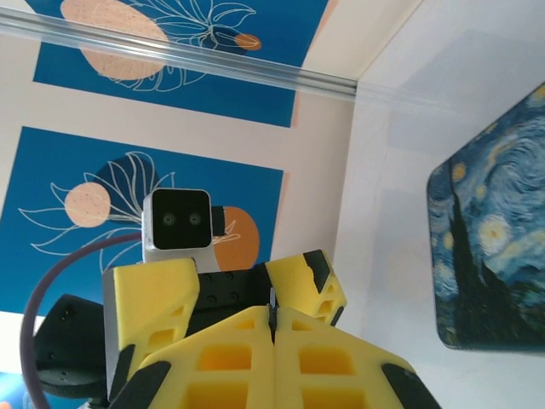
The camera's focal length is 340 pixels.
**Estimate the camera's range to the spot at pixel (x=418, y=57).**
48.6 centimetres.

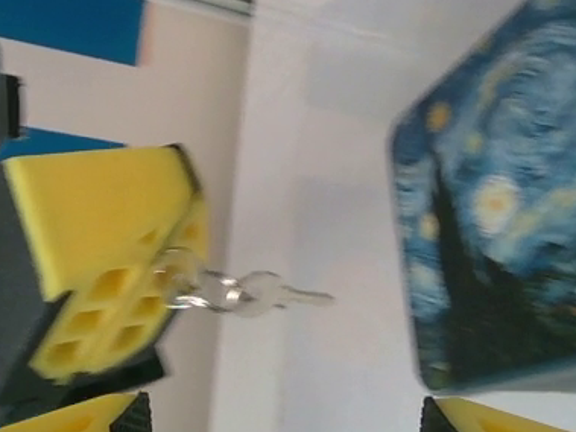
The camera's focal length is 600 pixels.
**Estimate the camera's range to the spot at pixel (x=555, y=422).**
27.0 centimetres.

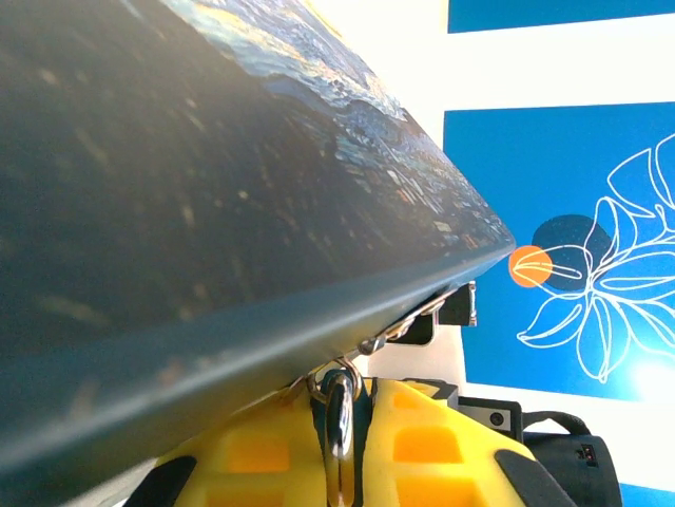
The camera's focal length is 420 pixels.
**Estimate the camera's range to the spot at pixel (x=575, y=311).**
60.0 centimetres.

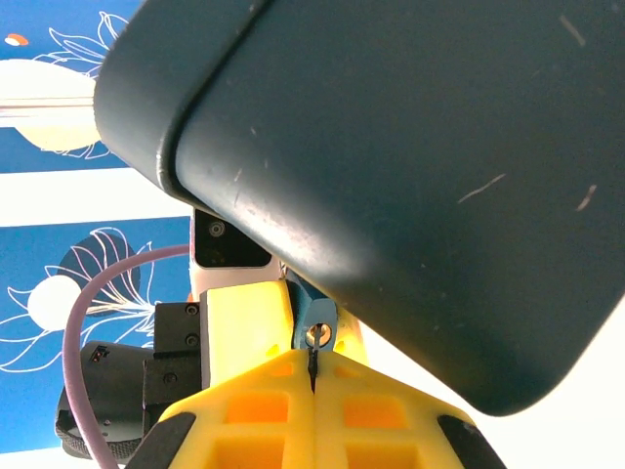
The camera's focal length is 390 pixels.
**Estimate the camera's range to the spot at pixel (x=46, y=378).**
70.3 centimetres.

